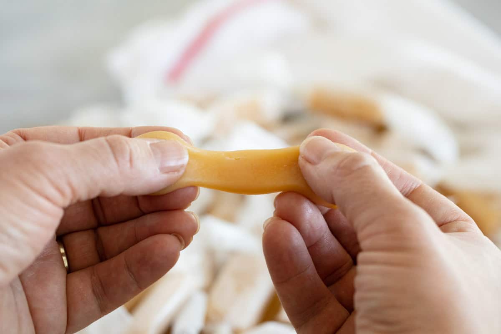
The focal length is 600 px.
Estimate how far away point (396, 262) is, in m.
0.171
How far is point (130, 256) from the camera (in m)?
0.217
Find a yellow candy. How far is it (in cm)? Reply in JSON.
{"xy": [241, 170], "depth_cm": 21.6}
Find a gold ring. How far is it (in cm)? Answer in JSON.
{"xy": [63, 255], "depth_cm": 22.3}
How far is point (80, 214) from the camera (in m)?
0.231
